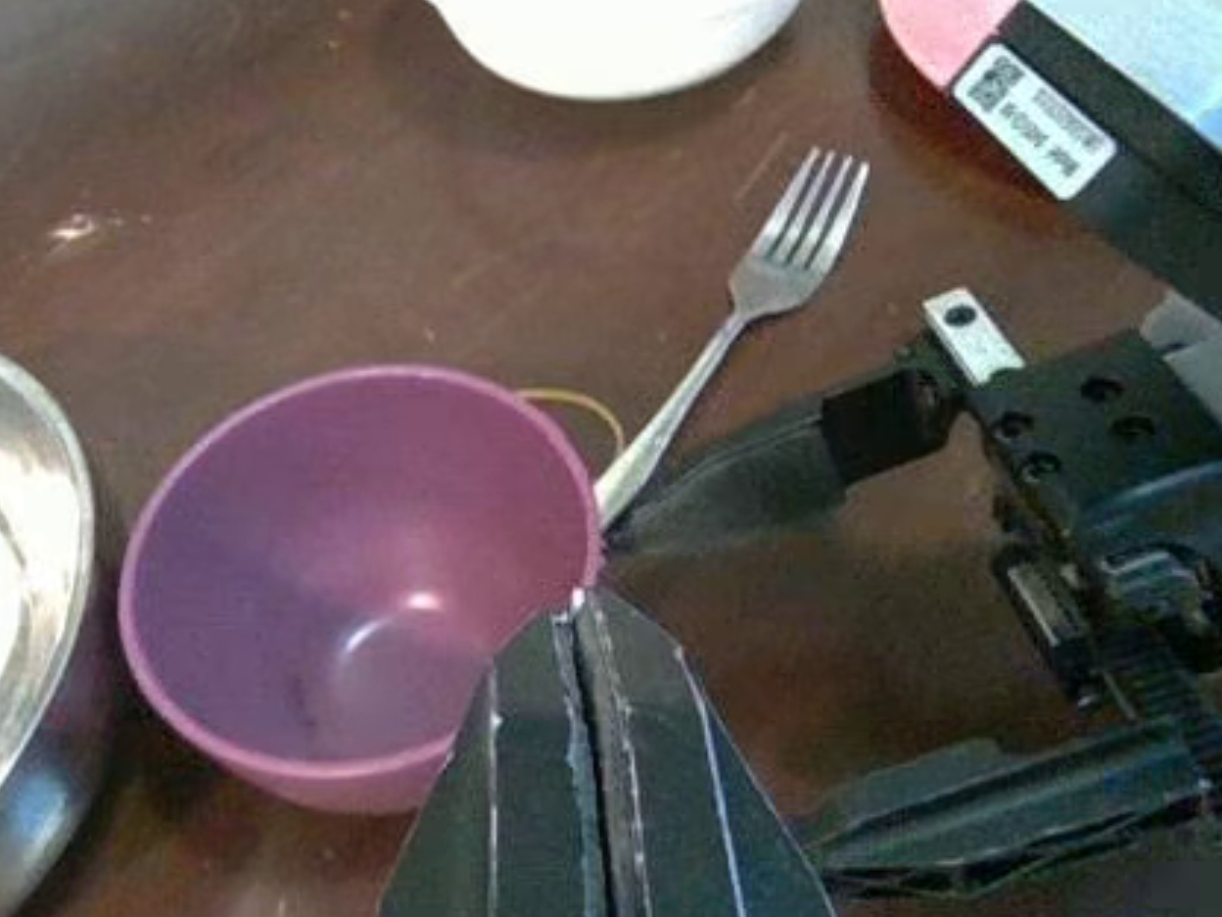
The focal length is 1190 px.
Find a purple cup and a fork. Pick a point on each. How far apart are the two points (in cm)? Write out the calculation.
Purple cup: at (345, 551), depth ≈ 28.8 cm
Fork: at (794, 248), depth ≈ 35.6 cm
Offset across the image ≈ 15.5 cm
Depth offset = 35.6 - 28.8 = 6.8 cm
Total distance = sqrt(offset across the image^2 + depth offset^2) = sqrt(15.5^2 + 6.8^2) = 16.9 cm
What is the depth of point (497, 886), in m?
0.073
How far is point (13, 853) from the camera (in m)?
0.227
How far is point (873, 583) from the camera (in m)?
0.281
